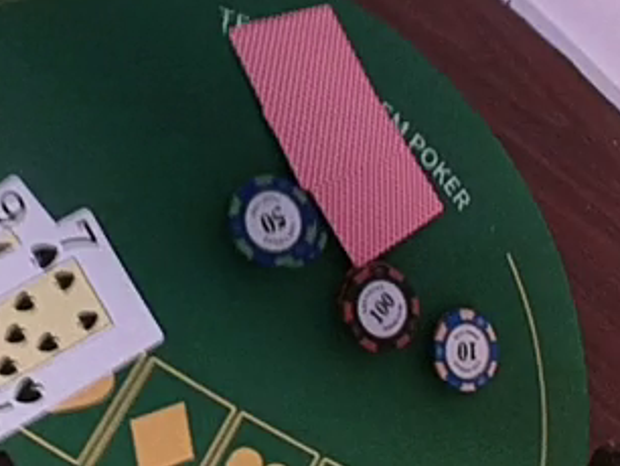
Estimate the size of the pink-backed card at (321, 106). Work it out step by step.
True size ≈ 12.8 cm
Opposite edges: (272, 19), (398, 241)
Size in pixels = √((398 - 272)² + (241 - 19)²) = 255 px
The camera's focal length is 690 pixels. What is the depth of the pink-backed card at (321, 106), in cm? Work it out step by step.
Depth = focal length × true size / size in pixels = 690 × 12.8 / 255 = 34.6 cm
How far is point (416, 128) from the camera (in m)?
0.366
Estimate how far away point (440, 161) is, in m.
0.366
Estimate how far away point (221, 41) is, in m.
0.332
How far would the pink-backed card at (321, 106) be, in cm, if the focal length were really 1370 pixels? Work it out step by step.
Depth = focal length × true size / size in pixels = 1370 × 12.8 / 255 = 68.8 cm
